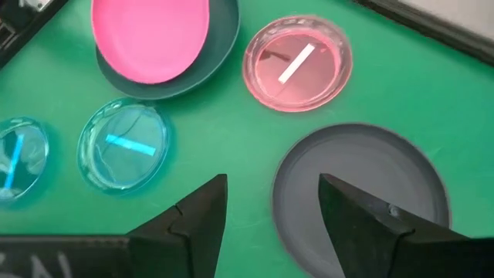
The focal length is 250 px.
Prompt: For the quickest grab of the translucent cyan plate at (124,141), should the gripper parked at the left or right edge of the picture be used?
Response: Left

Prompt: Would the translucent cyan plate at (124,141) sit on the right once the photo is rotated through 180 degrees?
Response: Yes

